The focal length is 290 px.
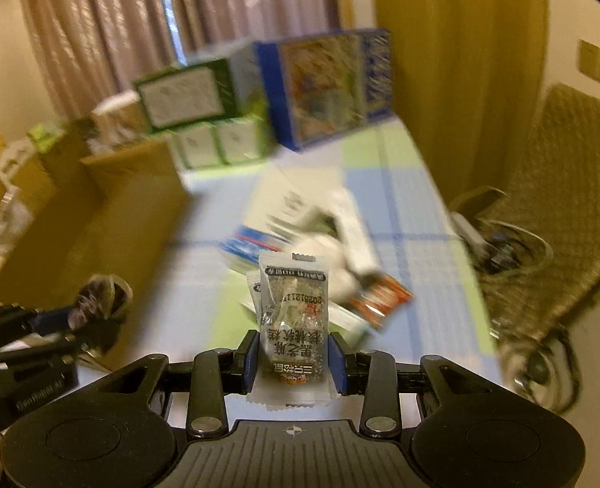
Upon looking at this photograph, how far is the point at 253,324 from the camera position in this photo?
12.62 inches

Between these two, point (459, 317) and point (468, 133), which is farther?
point (468, 133)

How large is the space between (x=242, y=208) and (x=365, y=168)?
0.227m

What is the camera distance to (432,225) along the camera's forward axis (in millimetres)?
397

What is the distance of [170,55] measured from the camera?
1238 mm

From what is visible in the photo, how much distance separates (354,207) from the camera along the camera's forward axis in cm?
36.2

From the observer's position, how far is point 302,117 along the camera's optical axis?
1.761 ft

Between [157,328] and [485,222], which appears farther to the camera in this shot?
[485,222]

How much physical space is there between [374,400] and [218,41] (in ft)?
5.358

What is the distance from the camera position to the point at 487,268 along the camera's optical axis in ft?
2.293

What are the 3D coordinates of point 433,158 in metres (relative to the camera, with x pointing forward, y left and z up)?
(0.783, -0.386, 0.252)

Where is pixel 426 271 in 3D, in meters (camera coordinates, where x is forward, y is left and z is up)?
(0.343, -0.156, -0.032)

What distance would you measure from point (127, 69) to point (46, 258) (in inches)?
57.35

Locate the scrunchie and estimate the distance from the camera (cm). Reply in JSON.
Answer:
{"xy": [98, 300], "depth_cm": 18.4}

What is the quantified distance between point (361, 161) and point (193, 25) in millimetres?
1289

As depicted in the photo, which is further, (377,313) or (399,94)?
(399,94)

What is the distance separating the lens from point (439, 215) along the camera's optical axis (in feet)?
1.339

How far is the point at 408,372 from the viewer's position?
0.279 feet

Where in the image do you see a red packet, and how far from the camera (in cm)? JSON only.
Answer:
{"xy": [381, 302], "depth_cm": 30.2}

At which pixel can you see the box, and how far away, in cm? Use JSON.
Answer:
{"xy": [107, 229], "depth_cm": 29.8}
